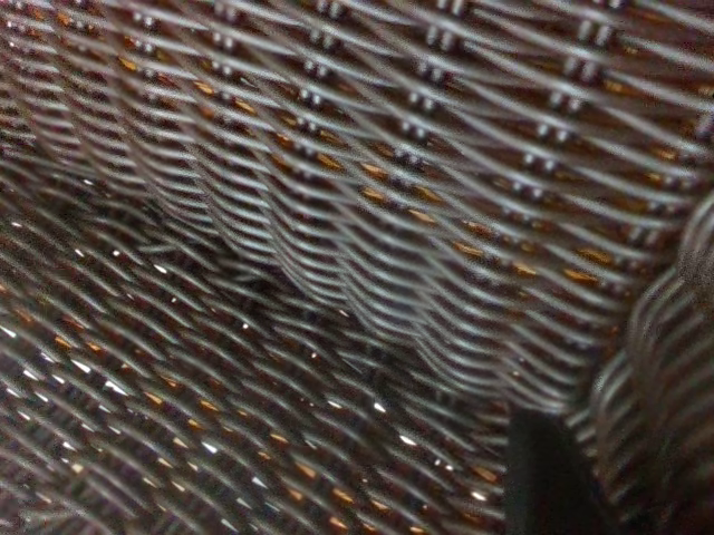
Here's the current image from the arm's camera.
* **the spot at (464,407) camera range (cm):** 18.8
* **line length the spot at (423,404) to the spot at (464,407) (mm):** 11
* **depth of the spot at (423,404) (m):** 0.189
